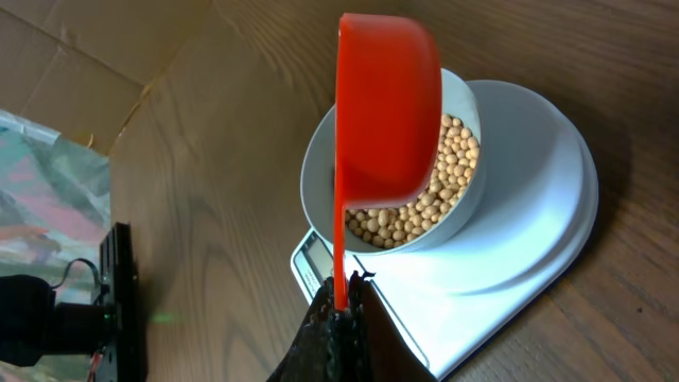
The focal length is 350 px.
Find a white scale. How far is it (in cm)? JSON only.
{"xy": [456, 288], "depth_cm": 19.4}
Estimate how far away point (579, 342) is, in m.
0.179
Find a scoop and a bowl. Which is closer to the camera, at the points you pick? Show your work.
Scoop: at (387, 96), depth ≈ 8.9 cm
Bowl: at (316, 186), depth ≈ 23.9 cm
Comparison: 8.9 < 23.9
Closer to the camera: scoop
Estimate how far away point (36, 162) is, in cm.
84.5
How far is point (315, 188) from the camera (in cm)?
23.8
